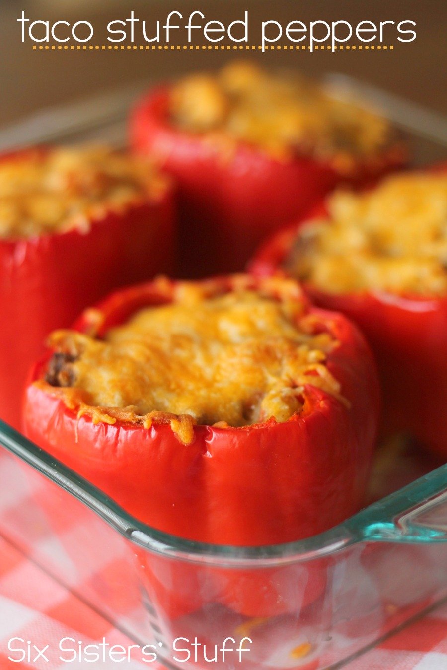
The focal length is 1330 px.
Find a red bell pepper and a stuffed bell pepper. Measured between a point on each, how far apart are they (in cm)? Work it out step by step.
Red bell pepper: pixel (219, 457), depth ≈ 31.0 cm
Stuffed bell pepper: pixel (214, 409), depth ≈ 32.0 cm
Gap across the image ≈ 1.1 cm
Depth gap = 32.0 − 31.0 = 1.0 cm
Straight-line distance = √(gap across the image² + depth gap²) = √(1.1² + 1.0²) = 1.5 cm
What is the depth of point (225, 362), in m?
0.33
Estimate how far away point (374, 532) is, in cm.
29.2
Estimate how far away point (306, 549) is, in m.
0.28
